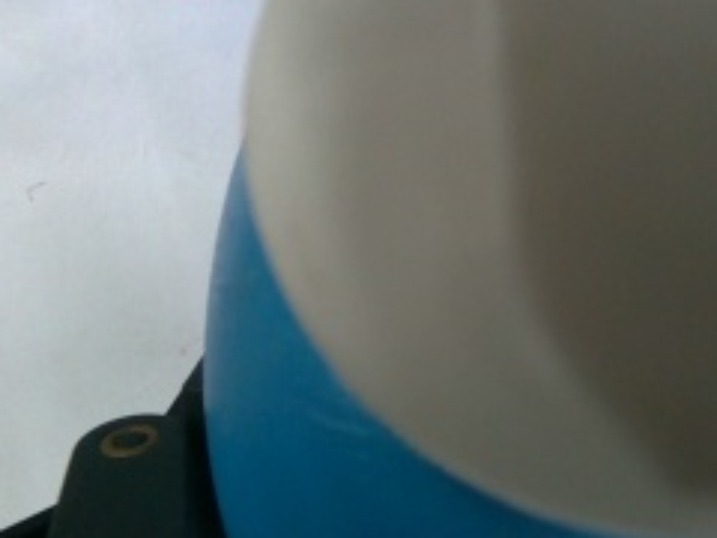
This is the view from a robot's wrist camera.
How long would a straight line from the spot at pixel (123, 404) to the spot at pixel (19, 40) be (inches)?
=> 5.8
How much distance separates the camera from the spot at pixel (22, 46) (inches)?
=> 10.1
what is distance of the spot at pixel (97, 55) to the camera
Use inches.
=> 9.9
The spot at pixel (19, 40) — depth (inches)?
=> 10.1
dist the spot at pixel (112, 399) to the spot at pixel (100, 159) (inches)?
=> 3.4
Checking: how far is the spot at pixel (22, 46) from the spot at pixel (533, 488) (inches)?
=> 10.7
Check which of the spot at pixel (123, 404) and the spot at pixel (533, 488) is farther from the camera.
=> spot at pixel (123, 404)
If I'm looking through this camera, how far away is the spot at pixel (100, 159) (inches)?
=> 9.4
